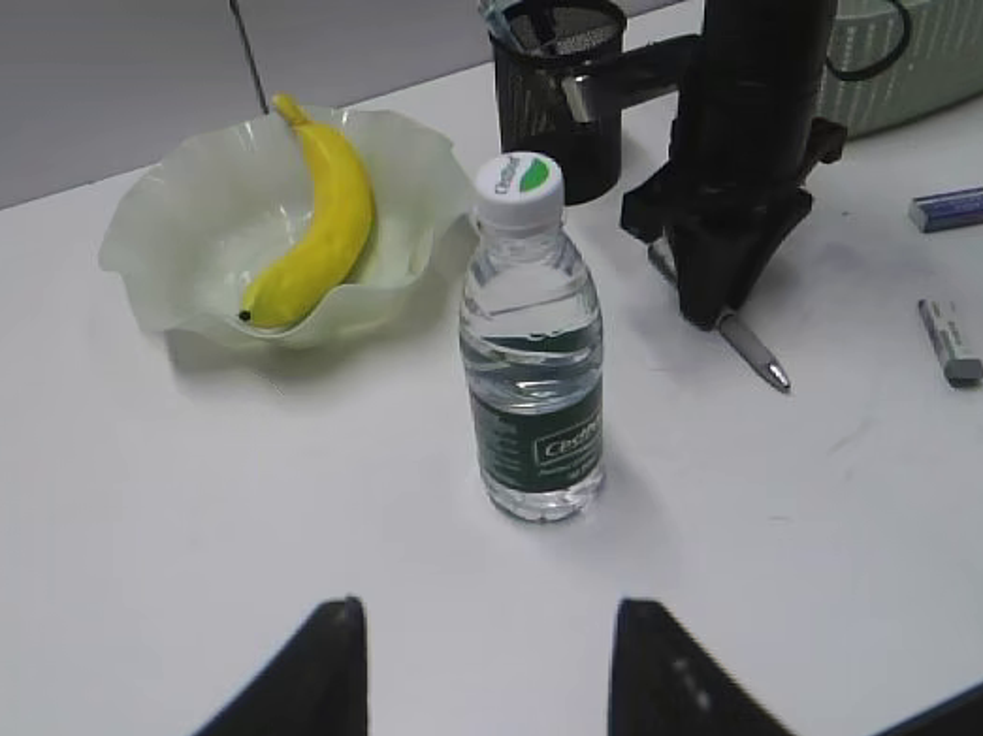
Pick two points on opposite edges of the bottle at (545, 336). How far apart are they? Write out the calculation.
True size ≈ 5.6 cm
Opposite edges: (460, 336), (601, 336)
Size in the image = 601 − 460 = 141 px
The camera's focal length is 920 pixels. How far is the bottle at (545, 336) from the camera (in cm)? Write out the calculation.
Distance = focal length × true size ÷ size in the image = 920 × 5.6 ÷ 141 = 36.5 cm
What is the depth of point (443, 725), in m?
0.37
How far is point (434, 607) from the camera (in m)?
0.41
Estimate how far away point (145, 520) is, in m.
0.46
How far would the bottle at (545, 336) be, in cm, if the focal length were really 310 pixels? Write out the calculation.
Distance = focal length × true size ÷ size in the image = 310 × 5.6 ÷ 141 = 12.3 cm
